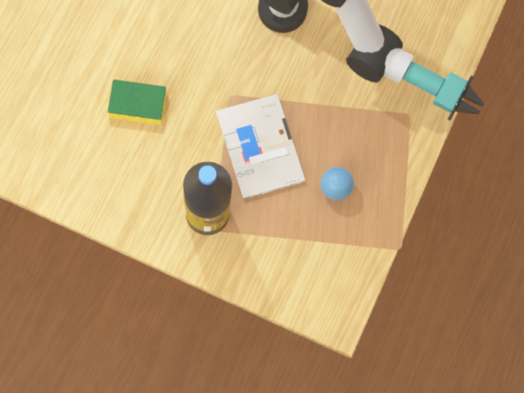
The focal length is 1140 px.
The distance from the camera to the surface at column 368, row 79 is 224cm.
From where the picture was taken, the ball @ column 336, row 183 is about 223cm away.
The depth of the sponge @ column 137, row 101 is 227cm.
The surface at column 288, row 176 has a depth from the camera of 228cm.
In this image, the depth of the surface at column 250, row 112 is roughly 231cm.
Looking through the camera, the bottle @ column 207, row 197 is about 201cm away.
